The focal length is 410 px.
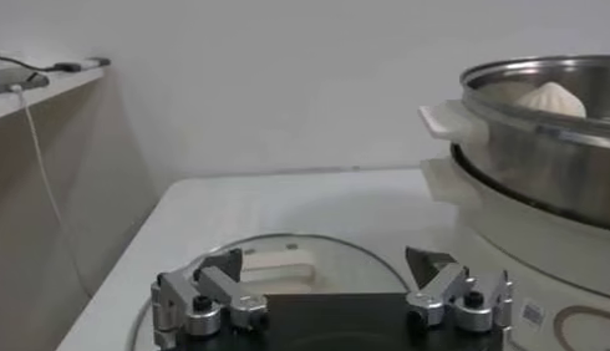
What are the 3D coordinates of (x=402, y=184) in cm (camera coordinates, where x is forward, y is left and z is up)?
(68.7, -16.3, -1.5)

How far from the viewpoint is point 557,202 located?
0.291 meters

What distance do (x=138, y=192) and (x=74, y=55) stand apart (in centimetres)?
26.7

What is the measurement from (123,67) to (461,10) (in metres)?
0.566

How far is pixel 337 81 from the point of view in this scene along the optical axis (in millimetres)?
690

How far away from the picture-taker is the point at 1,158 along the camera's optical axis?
2.480 ft

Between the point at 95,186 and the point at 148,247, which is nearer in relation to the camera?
the point at 148,247

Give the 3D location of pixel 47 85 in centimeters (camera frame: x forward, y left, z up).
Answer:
(53.4, 34.2, 12.0)

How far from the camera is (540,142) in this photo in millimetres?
287

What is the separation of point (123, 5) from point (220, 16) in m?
0.159

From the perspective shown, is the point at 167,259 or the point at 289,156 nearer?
the point at 167,259

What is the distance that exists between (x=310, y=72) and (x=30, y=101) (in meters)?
0.406

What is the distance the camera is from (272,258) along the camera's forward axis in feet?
1.313

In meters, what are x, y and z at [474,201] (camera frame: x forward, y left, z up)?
(0.356, -0.148, -0.022)

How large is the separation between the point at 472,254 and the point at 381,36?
404 millimetres

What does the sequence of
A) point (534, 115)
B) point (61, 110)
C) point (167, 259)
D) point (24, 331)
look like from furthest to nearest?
point (24, 331), point (61, 110), point (167, 259), point (534, 115)

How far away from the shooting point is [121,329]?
413mm

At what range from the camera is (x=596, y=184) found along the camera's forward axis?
10.55 inches

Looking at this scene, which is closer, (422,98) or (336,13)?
(336,13)

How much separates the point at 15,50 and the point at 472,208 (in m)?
0.757

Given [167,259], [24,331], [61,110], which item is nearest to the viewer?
[167,259]

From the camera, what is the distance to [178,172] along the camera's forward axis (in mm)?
764

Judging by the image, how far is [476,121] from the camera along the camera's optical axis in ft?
1.112
